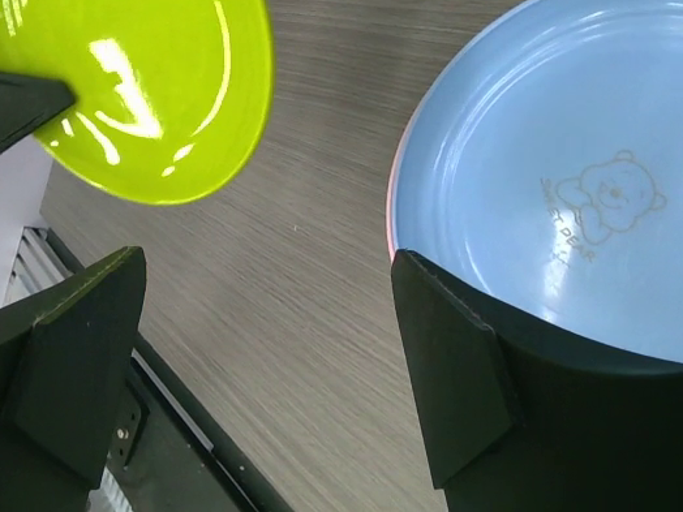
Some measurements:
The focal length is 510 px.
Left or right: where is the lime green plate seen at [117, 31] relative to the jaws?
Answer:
left
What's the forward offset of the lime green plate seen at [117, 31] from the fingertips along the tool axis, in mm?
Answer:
116 mm
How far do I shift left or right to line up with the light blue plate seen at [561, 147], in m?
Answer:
right: 0.141 m
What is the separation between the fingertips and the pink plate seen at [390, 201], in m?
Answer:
0.154 m
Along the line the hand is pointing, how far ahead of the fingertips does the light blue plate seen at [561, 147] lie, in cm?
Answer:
9.5 cm
